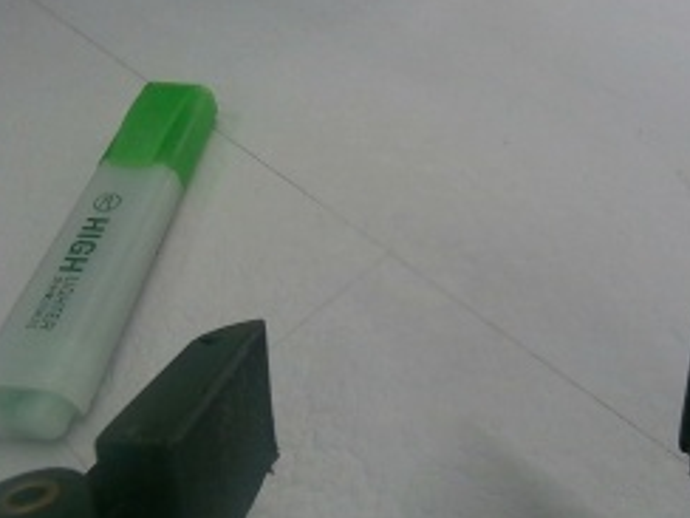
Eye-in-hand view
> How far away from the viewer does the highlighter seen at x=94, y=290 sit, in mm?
149 mm
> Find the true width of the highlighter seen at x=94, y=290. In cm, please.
2.4 cm
